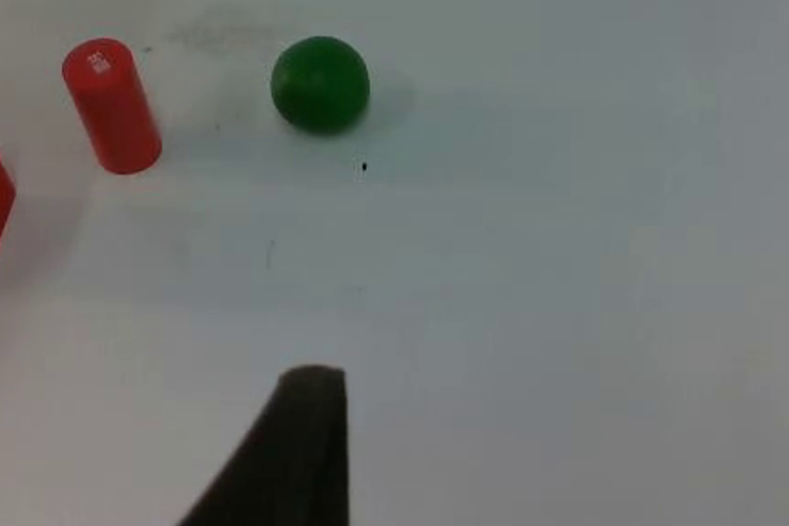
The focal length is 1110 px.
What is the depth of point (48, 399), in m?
0.427
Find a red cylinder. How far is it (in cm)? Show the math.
Pixel: (101, 77)
Endpoints: (83, 119), (143, 94)
Apparent span = √((143 - 83)² + (119 - 94)²) = 65 px
Actual span ≈ 2.7 cm
Distance from the camera = focal length × actual span / apparent span = 1110 × 2.7 / 65 = 46.1 cm
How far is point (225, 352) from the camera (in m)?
0.437
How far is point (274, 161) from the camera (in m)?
0.498
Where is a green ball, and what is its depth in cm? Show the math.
Pixel: (319, 86)
Endpoints: (270, 85), (368, 85)
Apparent span = 368 - 270 = 98 px
Actual span ≈ 4.3 cm
Distance from the camera = focal length × actual span / apparent span = 1110 × 4.3 / 98 = 48.7 cm
